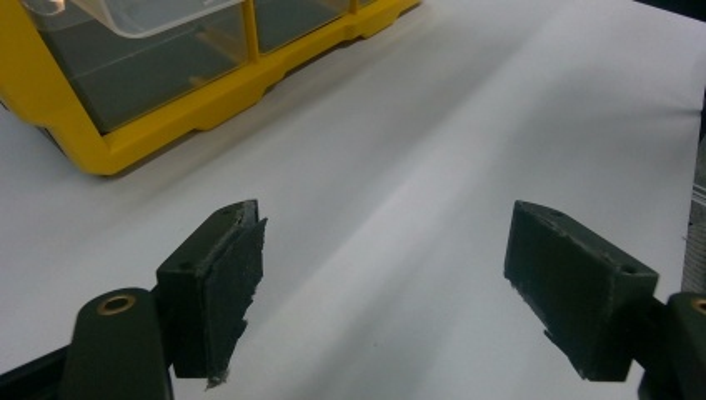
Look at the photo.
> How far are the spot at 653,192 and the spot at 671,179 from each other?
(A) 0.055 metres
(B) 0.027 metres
B
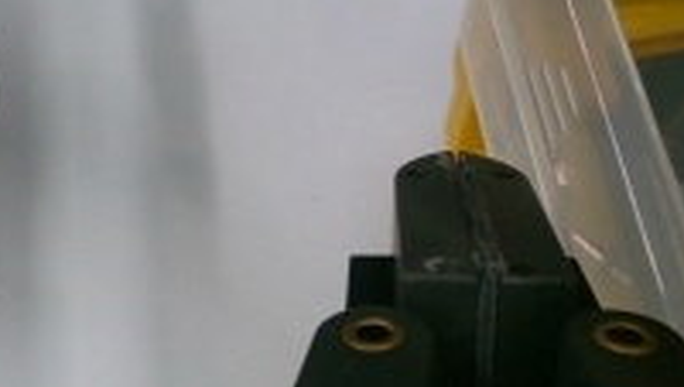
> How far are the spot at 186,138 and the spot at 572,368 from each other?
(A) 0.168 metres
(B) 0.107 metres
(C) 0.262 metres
C
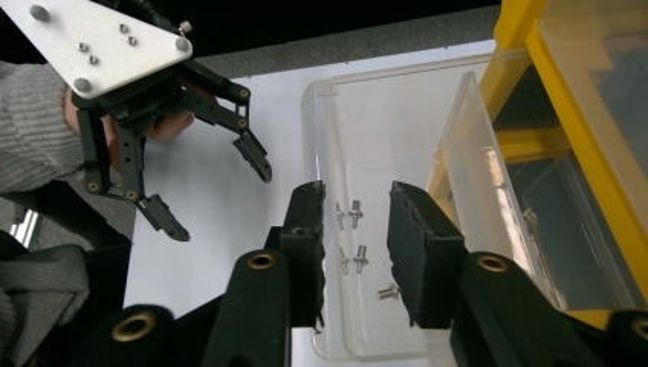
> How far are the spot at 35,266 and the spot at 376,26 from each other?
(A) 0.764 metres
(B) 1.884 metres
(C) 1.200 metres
C
